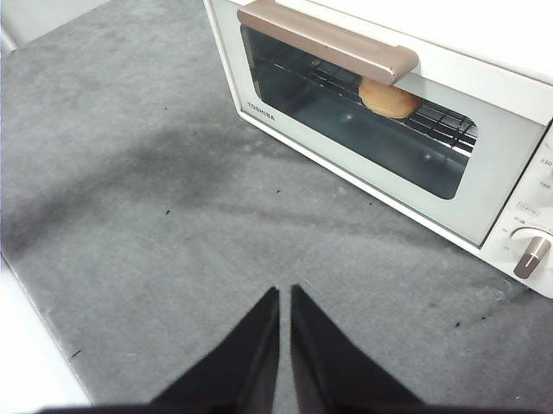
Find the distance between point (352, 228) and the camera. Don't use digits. thirty-eight centimetres
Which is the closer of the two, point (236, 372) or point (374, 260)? point (236, 372)
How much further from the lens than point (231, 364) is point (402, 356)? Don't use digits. twenty-three centimetres
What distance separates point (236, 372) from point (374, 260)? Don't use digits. thirty centimetres
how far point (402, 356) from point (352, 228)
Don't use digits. twelve centimetres
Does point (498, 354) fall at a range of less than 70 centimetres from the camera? yes
